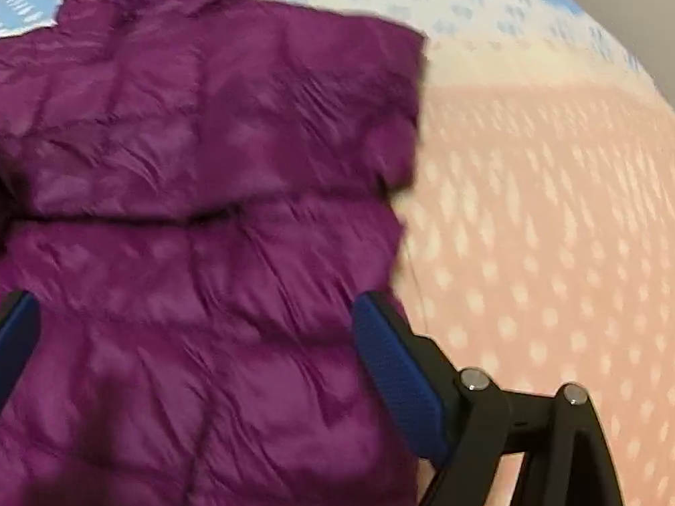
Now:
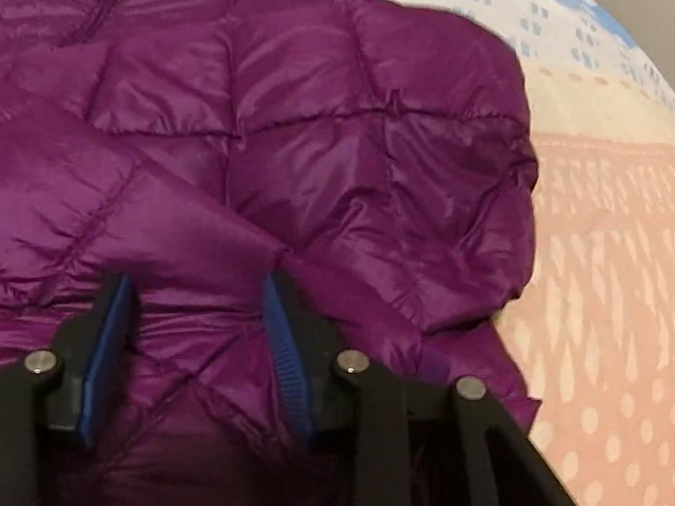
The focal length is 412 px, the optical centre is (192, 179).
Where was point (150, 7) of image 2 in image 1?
[149, 35]
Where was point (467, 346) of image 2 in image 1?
[352, 205]
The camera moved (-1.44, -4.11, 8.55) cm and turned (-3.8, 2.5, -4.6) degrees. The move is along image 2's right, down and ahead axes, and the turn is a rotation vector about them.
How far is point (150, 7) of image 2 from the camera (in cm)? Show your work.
Match in image 1: (149, 35)
Lens distortion: too large to triangulate
Estimated depth ≈ 23.3 cm
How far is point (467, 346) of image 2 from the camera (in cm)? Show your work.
Match in image 1: (352, 205)
Lens distortion: too large to triangulate
Estimated depth ≈ 8.8 cm
